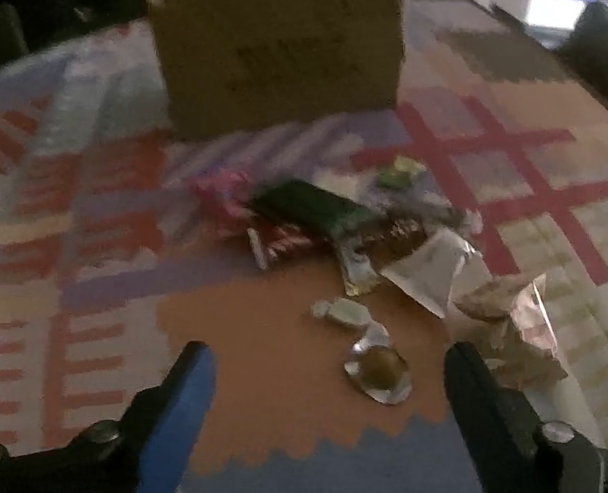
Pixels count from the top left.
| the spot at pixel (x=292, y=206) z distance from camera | 12.1 in |
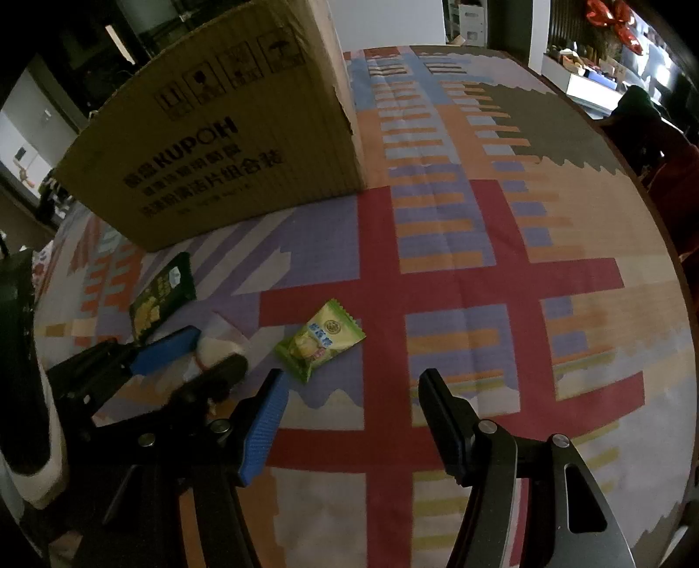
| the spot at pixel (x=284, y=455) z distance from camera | 5.2 in |
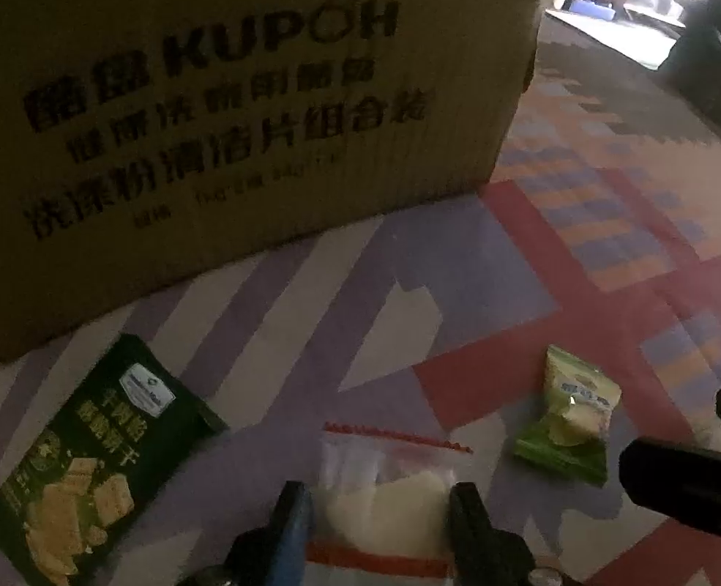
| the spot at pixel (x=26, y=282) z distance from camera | 4.8 in |
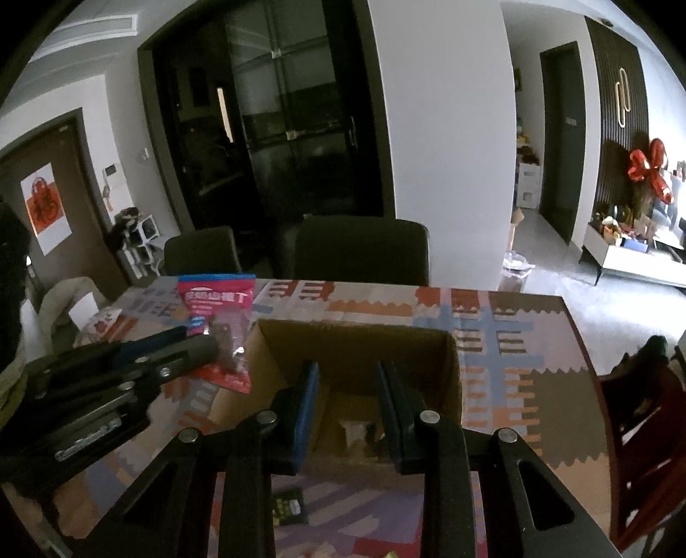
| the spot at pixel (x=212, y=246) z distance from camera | 31.4 in |
